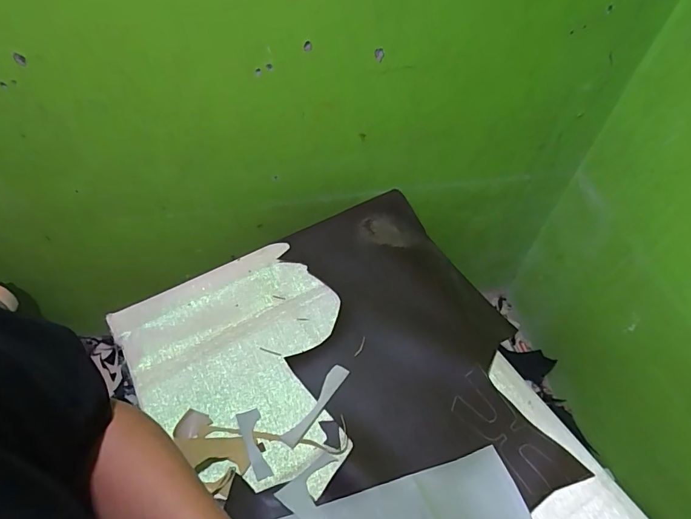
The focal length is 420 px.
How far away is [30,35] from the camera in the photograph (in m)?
0.73

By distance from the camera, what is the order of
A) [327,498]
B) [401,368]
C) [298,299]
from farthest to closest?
[298,299] → [401,368] → [327,498]

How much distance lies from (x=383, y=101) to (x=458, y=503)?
2.526ft

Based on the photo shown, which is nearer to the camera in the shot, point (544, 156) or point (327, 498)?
point (327, 498)

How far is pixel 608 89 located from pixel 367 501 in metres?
0.99

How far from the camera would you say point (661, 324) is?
102.1 cm

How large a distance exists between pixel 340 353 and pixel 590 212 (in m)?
0.83

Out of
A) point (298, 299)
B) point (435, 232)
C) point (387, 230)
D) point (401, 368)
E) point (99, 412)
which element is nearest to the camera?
point (99, 412)

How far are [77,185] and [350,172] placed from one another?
28.07 inches

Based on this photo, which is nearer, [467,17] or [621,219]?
[467,17]

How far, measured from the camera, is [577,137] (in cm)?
108.6

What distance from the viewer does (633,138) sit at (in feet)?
3.30

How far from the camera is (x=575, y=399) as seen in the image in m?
1.33

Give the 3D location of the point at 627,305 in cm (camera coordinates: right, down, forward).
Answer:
(69.0, 11.3, 109.9)

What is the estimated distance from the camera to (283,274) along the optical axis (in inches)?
34.03

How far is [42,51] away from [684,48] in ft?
4.12

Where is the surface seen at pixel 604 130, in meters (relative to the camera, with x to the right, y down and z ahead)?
(0.617, -0.311, 1.067)

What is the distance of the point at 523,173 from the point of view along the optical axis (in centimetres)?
116.3

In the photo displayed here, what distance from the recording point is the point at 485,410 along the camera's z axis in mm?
714

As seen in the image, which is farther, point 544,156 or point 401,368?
point 544,156

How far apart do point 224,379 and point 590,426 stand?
109.1 centimetres

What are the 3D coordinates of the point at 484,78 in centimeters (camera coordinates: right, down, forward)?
(29.1, -38.4, 92.2)

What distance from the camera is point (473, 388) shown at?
0.74 meters
